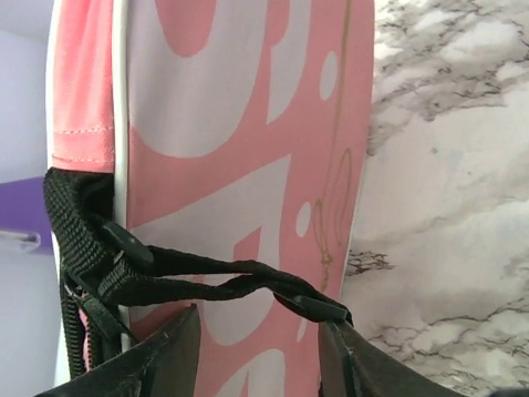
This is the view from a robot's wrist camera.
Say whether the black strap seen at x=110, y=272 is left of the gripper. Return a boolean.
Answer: True
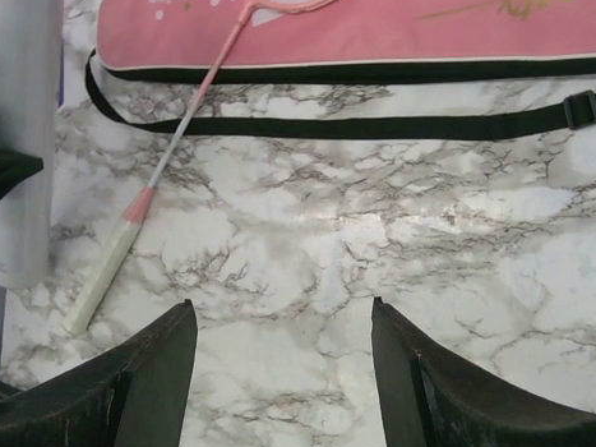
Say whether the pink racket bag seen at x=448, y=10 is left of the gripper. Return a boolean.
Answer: False
